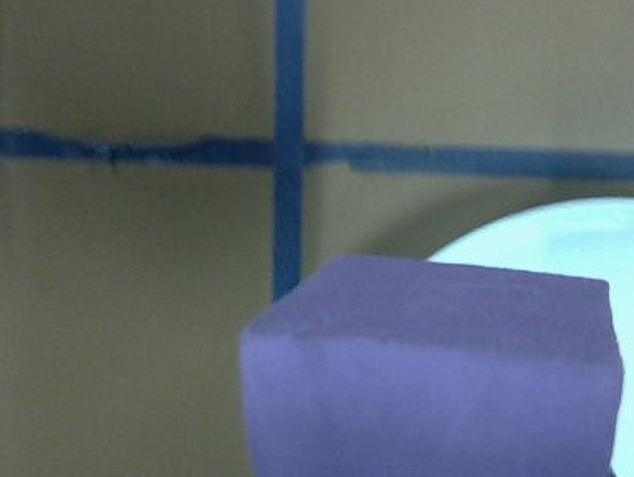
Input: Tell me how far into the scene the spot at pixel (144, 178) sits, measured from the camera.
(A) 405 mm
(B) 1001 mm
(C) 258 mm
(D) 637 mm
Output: (C)
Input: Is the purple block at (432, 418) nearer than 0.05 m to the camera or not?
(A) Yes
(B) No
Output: (B)
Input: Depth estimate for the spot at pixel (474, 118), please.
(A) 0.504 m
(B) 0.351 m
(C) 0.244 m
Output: (C)
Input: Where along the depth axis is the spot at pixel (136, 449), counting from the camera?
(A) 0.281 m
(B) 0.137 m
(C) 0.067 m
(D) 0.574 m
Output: (A)
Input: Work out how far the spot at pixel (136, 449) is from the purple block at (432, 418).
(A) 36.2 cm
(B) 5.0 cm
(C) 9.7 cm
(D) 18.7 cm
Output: (D)
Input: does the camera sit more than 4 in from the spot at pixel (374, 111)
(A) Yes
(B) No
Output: (A)
